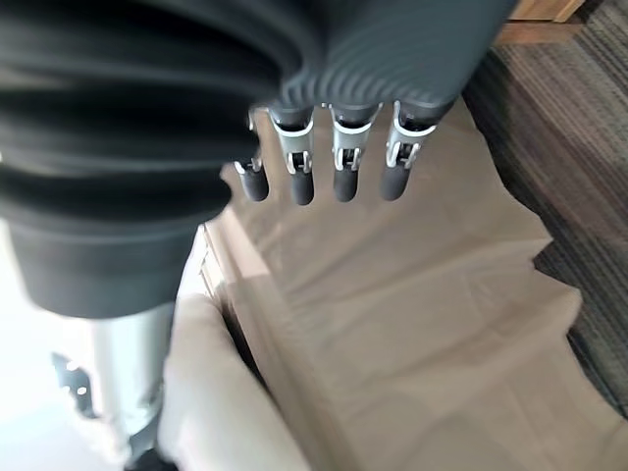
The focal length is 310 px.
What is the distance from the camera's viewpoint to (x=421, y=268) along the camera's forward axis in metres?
0.363

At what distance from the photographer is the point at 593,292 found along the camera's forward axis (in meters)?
0.439

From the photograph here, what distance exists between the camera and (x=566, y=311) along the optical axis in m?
0.379

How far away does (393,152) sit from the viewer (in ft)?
0.480

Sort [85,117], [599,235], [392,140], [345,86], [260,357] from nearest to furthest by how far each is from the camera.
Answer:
[85,117], [345,86], [392,140], [260,357], [599,235]

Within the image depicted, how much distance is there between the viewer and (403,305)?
346 millimetres

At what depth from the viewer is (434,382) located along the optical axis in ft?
1.059

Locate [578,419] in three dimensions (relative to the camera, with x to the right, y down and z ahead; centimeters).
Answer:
(31.5, 19.1, 34.5)

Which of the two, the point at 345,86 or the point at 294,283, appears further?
the point at 294,283

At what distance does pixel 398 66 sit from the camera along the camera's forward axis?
2.85 inches

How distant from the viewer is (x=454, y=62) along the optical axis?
0.073 meters

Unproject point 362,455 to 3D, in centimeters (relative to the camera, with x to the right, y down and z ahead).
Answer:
(6.0, 19.5, 29.4)

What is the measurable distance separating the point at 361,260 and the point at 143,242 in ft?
1.050

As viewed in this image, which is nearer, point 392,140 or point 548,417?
point 392,140

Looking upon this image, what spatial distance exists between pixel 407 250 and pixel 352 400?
0.584ft

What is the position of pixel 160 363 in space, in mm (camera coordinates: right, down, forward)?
(-32, 26, 72)

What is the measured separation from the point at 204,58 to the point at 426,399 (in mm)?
355

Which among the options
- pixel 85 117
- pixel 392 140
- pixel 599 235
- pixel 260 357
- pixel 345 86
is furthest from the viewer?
pixel 599 235

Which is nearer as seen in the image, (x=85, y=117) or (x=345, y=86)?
(x=85, y=117)

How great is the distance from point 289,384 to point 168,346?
26.7cm

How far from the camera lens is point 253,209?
14.30 inches

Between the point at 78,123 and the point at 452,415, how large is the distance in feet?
1.239

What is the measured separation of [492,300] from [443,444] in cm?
16.7
